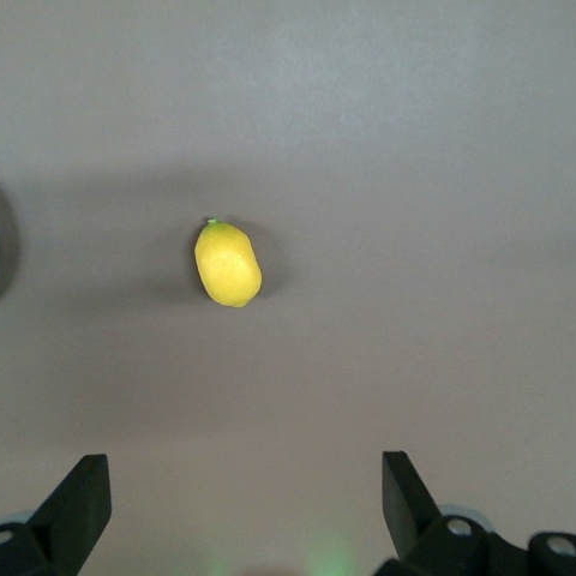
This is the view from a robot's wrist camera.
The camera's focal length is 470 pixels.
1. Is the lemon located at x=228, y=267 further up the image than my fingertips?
Yes
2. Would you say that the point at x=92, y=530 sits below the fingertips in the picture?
Yes
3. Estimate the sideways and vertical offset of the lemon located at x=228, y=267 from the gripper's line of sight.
3.3 centimetres to the left, 4.9 centimetres up
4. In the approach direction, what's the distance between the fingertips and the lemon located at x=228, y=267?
Around 29.0 centimetres
